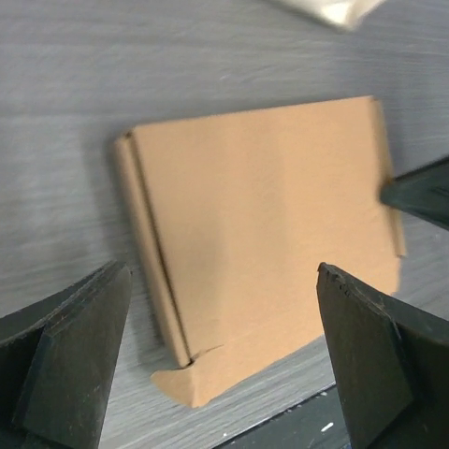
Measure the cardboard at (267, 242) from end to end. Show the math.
Actual size ≈ 15.7 cm
Edge pixels: (246, 111), (285, 355)
Size in pixels = sqrt((285 - 246)^2 + (355 - 111)^2) = 247 px
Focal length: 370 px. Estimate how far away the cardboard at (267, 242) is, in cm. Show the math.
Depth = focal length * actual size / size in pixels = 370 * 15.7 / 247 = 23.5 cm
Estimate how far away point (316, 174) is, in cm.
25.2
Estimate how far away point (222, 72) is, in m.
0.249
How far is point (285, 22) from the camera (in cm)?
27.6
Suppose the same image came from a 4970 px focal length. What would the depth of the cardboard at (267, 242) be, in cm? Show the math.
Depth = focal length * actual size / size in pixels = 4970 * 15.7 / 247 = 315.9 cm
